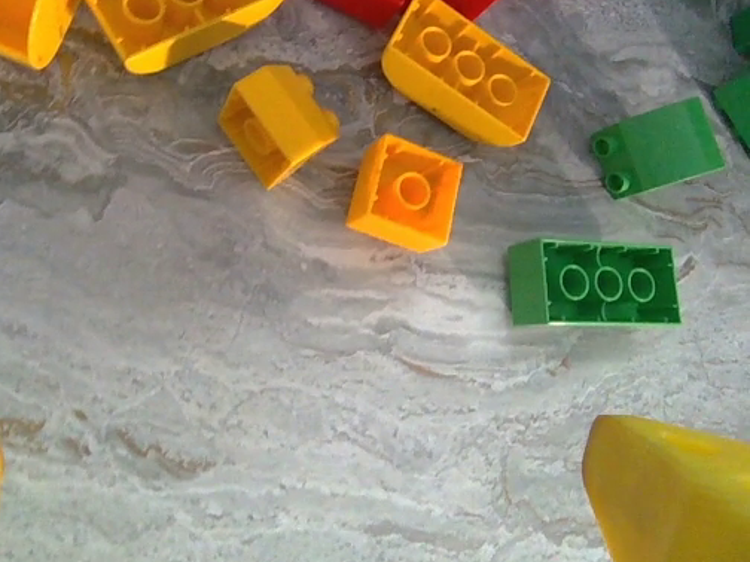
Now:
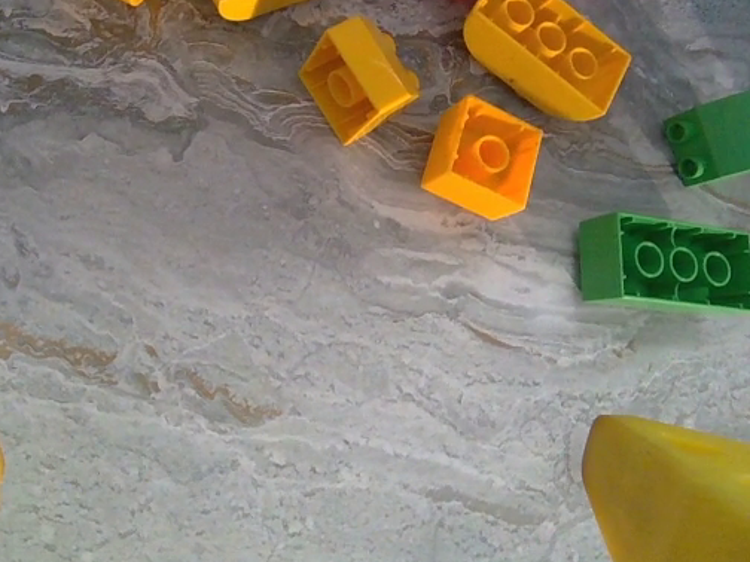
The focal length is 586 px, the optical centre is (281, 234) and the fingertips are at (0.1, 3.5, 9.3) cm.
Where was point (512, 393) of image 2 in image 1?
[447, 422]
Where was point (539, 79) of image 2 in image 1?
[459, 109]
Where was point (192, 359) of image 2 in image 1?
[122, 419]
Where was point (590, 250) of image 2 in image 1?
[518, 274]
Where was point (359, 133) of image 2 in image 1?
[281, 176]
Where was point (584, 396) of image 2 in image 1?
[519, 417]
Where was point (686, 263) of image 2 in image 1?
[611, 282]
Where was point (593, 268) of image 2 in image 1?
[521, 292]
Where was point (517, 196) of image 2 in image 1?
[439, 232]
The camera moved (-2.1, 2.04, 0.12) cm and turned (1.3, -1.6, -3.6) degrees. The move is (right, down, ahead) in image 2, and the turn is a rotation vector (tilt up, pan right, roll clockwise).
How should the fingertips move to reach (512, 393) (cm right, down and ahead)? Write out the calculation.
Same point in image 1: (447, 422)
Lens distortion: small
Without the rotation = (447, 422) rotated by (-1.3, 1.6, 3.6) degrees = (453, 449)
Parallax in x = 453 - 512 = -59 px
Pixels from centre = 453 - 281 = 172 px
Depth = (focal length * move right - pixels from centre * move ahead) / parallax = (586 * (-2.1) - 172 * 0.12) / (-59) = (-1230.6 - 20.64) / (-59) = -1251.24 / (-59) = 21.2 cm
Right of the camera = (x - centre x) * depth / focal length = (512 - 281) * 21.2 / 586 = 8.4 cm
Down from the camera = (y - centre y) * depth / focal length = (393 - 234) * 21.2 / 586 = 5.8 cm
From the fingertips = (right, down, depth) - fingertips = (8.4, 5.8, 21.2) - (0.1, 3.5, 9.3) = (8.3, 2.3, 11.9) cm
Between the fingers? no
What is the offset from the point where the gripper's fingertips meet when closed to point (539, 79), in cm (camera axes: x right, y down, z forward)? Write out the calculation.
Same point in image 1: (459, 109)
Lens distortion: small
Without the rotation = (459, 109) rotated by (-1.3, 1.6, 3.6) degrees = (483, 134)
Parallax in x = 483 - 539 = -56 px
Pixels from centre = 483 - 281 = 202 px
Depth = (focal length * move right - pixels from centre * move ahead) / parallax = (586 * (-2.1) - 202 * 0.12) / (-56) = (-1230.6 - 24.24) / (-56) = -1254.84 / (-56) = 22.4 cm
Right of the camera = (x - centre x) * depth / focal length = (539 - 281) * 22.4 / 586 = 9.9 cm
Down from the camera = (y - centre y) * depth / focal length = (79 - 234) * 22.4 / 586 = -5.9 cm
From the fingertips = (right, down, depth) - fingertips = (9.9, -5.9, 22.4) - (0.1, 3.5, 9.3) = (9.8, -9.4, 13.1) cm
Between the fingers? no
